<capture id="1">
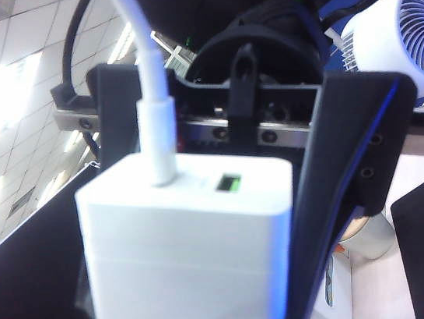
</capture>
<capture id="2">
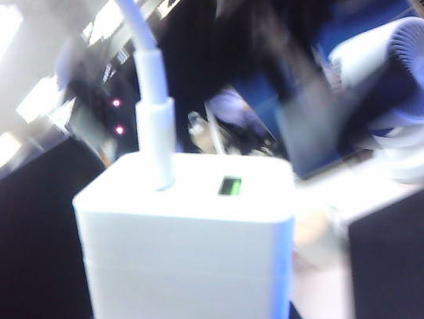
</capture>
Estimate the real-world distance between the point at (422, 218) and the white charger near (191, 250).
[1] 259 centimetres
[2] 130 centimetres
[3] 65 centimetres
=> 3
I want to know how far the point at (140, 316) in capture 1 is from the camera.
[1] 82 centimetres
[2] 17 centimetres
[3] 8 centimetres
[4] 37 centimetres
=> 3
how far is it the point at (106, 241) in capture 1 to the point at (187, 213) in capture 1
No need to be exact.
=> 2 centimetres
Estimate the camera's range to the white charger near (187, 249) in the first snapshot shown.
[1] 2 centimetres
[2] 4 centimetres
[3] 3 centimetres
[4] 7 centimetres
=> 4
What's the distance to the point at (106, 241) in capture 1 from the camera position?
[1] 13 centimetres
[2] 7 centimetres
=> 2
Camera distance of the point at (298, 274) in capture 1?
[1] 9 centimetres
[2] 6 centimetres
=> 1
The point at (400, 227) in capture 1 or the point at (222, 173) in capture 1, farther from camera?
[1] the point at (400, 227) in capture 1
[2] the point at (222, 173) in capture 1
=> 1
